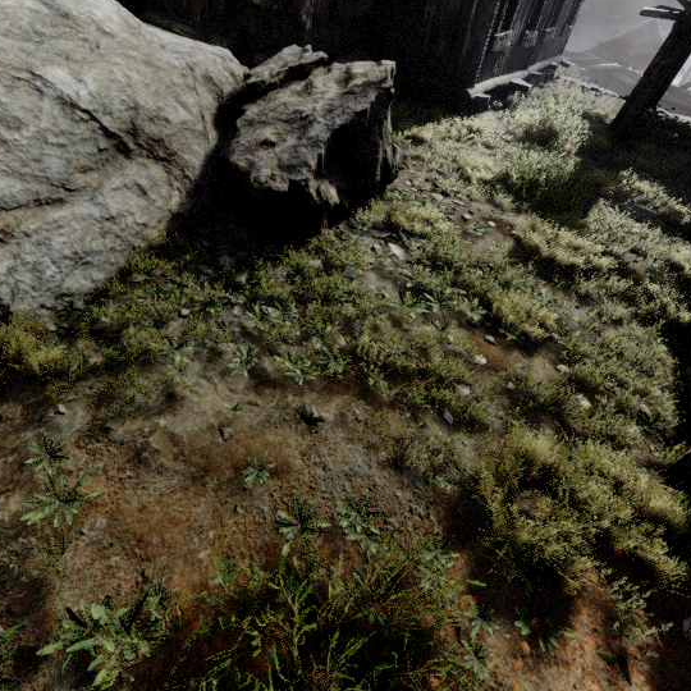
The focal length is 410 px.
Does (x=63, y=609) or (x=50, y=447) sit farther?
(x=50, y=447)

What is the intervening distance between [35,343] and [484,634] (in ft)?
10.6

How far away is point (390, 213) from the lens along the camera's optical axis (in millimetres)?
4969

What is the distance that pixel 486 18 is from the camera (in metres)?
7.23

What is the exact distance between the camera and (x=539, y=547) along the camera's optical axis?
232 cm

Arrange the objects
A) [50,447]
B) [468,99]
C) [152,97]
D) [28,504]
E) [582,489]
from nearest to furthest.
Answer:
[28,504], [50,447], [582,489], [152,97], [468,99]

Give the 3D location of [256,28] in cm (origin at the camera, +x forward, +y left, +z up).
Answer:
(734, 166, 594)

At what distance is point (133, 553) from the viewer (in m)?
2.13

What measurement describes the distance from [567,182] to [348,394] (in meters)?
5.10

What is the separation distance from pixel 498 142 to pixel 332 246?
17.0 ft

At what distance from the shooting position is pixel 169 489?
2370 millimetres

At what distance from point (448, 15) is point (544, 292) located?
6572 millimetres

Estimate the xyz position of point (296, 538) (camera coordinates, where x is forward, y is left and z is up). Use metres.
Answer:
(2.31, 0.27, -1.05)

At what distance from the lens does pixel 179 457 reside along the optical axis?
250 centimetres

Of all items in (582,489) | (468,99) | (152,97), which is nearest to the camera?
(582,489)

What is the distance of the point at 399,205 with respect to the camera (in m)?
5.03

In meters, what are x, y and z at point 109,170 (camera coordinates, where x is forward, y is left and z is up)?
(3.50, 2.05, 1.53)

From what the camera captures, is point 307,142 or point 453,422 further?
point 307,142

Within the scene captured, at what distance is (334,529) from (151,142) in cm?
372

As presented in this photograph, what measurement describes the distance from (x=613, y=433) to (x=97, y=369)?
12.4 ft

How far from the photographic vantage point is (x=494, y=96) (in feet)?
32.1

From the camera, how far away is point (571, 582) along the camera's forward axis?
84.2 inches

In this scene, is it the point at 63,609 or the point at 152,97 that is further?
the point at 152,97
